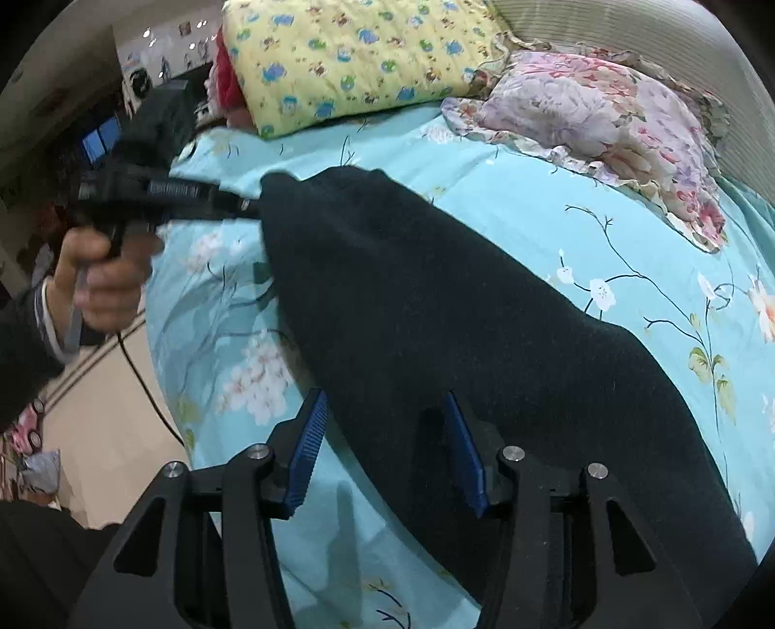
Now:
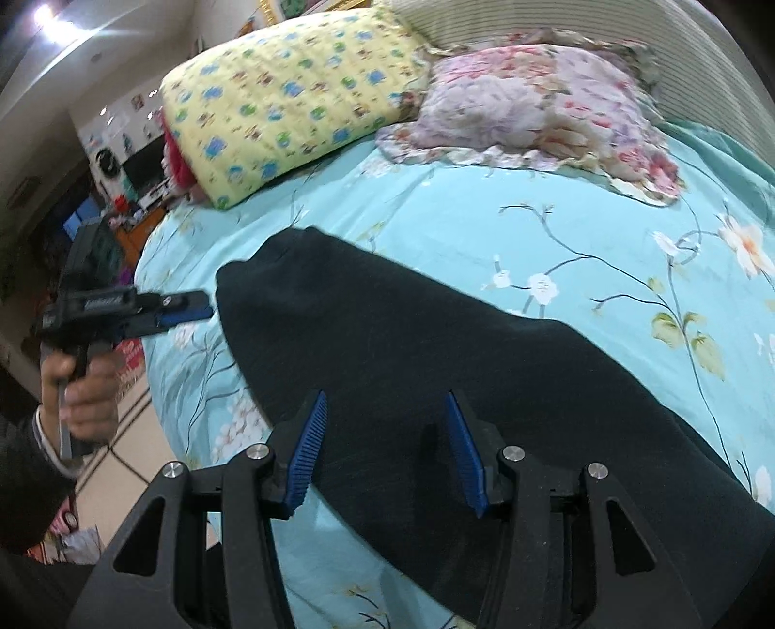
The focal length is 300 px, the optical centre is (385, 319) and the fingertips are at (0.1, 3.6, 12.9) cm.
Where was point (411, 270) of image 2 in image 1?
[486, 240]
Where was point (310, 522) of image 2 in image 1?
[326, 495]
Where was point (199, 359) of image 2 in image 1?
[214, 290]
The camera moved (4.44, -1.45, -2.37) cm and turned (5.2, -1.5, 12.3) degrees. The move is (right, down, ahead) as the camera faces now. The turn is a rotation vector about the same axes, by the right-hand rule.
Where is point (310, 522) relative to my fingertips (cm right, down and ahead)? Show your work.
Same point in image 1: (326, 495)
Lens distortion: too large to triangulate
Depth ≈ 14.6 cm
Right of the camera ≈ -4.5 cm
Down from the camera ≈ 12.2 cm
From the fingertips = (right, down, depth) - fingertips = (-4.5, 12.2, 14.6) - (0.1, 3.6, 12.9) = (-4.6, 8.6, 1.7) cm
Between the fingers? no
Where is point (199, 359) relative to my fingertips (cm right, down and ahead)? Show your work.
Same point in image 1: (214, 290)
Lens distortion: too large to triangulate
Depth ≈ 27.0 cm
Right of the camera ≈ -19.6 cm
Down from the camera ≈ 4.2 cm
From the fingertips = (right, down, depth) - fingertips = (-19.6, 4.2, 27.0) - (0.1, 3.6, 12.9) = (-19.7, 0.6, 14.1) cm
Between the fingers? no
